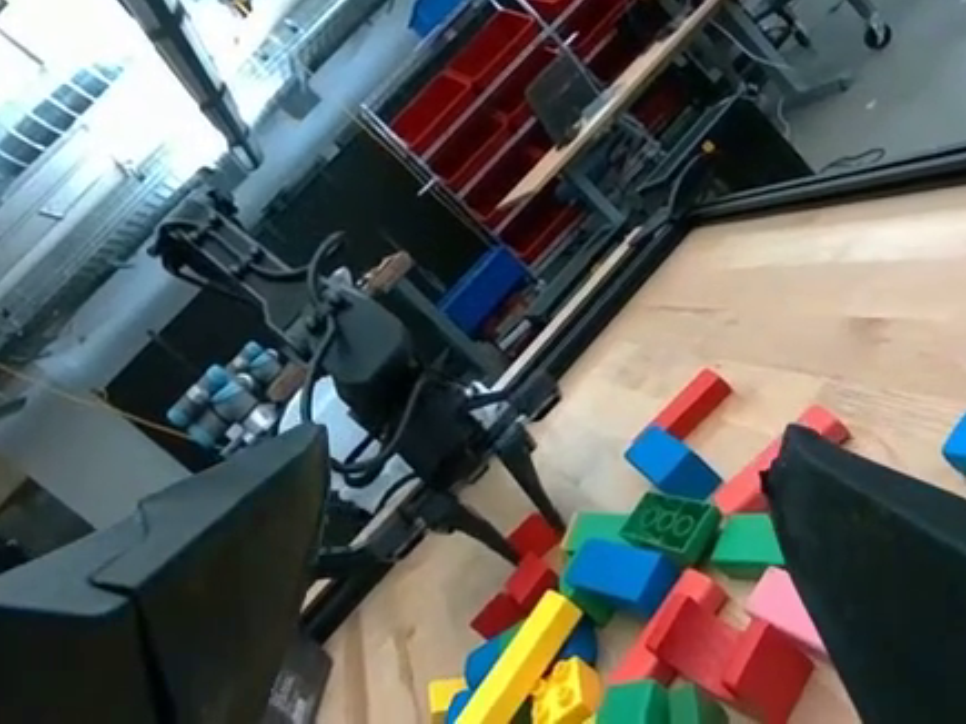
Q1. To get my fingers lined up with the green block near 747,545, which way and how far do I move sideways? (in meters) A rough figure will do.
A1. Right by 0.11 meters.

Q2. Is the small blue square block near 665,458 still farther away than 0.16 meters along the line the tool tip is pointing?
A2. Yes.

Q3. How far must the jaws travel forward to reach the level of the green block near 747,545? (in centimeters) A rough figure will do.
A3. Roughly 19 centimeters.

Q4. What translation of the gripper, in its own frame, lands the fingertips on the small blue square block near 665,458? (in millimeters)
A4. Right by 95 millimeters, down by 168 millimeters, forward by 280 millimeters.

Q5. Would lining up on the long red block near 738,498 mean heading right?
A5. Yes.

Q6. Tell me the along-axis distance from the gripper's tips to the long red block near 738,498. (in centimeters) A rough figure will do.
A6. Roughly 22 centimeters.

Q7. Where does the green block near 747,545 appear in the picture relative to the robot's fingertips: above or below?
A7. Below.

